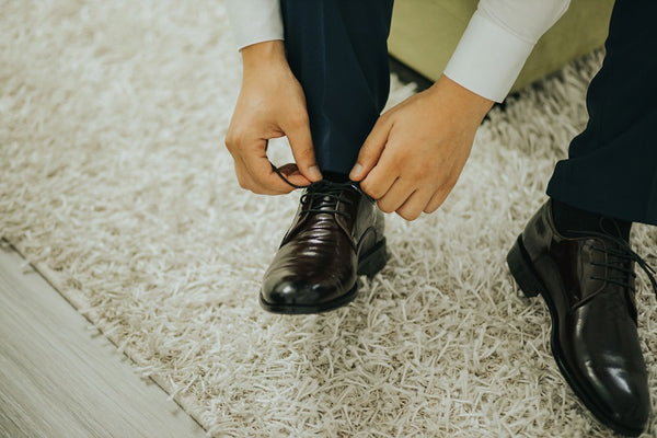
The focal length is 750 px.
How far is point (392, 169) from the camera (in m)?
0.71
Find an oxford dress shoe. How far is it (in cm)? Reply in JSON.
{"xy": [325, 251], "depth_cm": 74.1}
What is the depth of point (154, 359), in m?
0.80
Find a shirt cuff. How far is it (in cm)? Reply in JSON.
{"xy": [487, 58], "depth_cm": 68.4}
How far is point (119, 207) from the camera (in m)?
0.94
